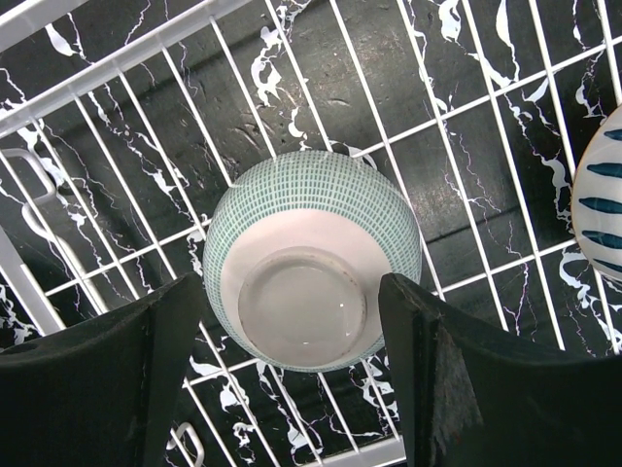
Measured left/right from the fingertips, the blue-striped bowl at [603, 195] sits 134 millimetres right.
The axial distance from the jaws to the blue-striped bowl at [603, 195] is 33 millimetres.
